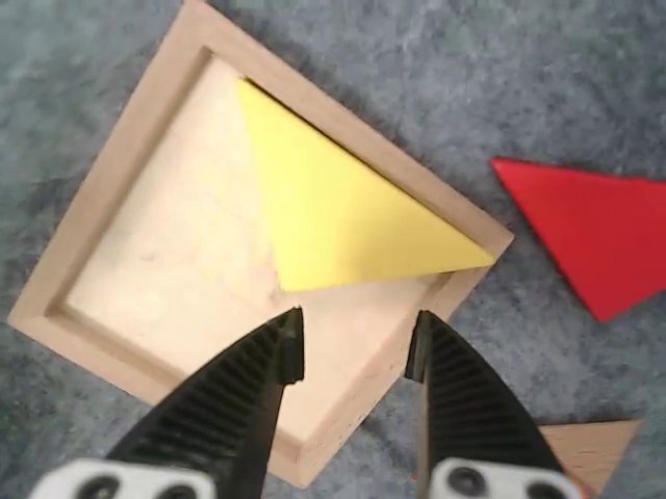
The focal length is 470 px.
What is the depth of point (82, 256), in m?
0.165
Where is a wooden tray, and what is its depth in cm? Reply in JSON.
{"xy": [125, 156], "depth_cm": 15.4}
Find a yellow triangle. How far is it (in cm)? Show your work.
Pixel: (334, 217)
Edges: (282, 288), (368, 168)
Span in the image = sqrt((368 - 282)^2 + (288 - 168)^2) = 148 px
True span ≈ 5.0 cm
Distance from the camera = focal length * true span / span in the image = 470 * 5.0 / 148 = 15.9 cm
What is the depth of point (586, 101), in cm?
15.2
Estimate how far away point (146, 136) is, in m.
0.152
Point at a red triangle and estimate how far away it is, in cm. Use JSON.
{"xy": [593, 234], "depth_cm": 15.7}
